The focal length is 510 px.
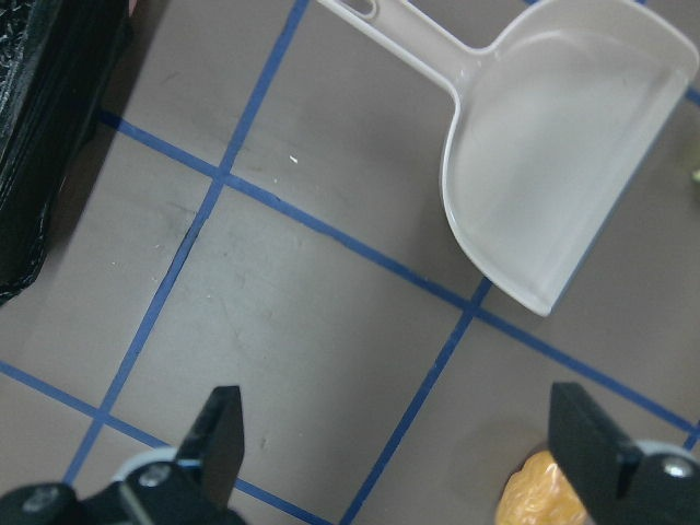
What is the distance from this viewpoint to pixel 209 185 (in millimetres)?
421

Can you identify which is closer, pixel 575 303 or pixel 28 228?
pixel 28 228

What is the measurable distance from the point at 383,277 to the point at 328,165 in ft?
0.341

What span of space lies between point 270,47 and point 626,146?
0.298m

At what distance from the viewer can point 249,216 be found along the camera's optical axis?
0.426 m

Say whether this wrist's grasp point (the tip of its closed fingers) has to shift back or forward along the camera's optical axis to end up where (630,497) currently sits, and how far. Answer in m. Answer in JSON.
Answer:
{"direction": "back", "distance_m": 0.080}

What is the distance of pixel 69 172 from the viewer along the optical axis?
418mm

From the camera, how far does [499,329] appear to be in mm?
443

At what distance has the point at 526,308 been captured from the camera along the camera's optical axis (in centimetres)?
44.1

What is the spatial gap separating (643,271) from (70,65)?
47.1 centimetres

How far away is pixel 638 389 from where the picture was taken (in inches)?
17.81

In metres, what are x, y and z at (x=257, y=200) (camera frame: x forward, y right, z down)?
(0.424, -0.084, -0.050)

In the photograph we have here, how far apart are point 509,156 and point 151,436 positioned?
391 millimetres

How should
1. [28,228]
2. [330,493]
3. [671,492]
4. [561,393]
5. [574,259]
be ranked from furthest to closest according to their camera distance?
[330,493] > [574,259] > [28,228] > [561,393] > [671,492]

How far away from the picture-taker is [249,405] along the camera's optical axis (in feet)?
1.474

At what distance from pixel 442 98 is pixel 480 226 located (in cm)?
10.9

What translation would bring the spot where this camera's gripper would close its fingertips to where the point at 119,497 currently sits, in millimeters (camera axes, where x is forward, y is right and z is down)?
(-67, -55, 4)

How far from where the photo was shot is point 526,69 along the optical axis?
16.15 inches

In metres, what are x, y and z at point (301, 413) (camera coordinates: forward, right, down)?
(0.451, -0.051, 0.135)

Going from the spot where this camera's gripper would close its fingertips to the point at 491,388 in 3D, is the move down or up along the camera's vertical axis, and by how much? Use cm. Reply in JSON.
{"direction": "down", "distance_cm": 7.4}

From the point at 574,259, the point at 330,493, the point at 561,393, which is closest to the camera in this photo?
the point at 561,393

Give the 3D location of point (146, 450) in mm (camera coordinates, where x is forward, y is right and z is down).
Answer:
(453, -189, 168)

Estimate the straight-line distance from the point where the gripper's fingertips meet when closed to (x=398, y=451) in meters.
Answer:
0.327

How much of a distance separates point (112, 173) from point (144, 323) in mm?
128

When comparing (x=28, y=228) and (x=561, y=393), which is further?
(x=28, y=228)

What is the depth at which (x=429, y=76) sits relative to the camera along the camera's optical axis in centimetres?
41.1

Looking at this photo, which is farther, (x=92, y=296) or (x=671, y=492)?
(x=92, y=296)
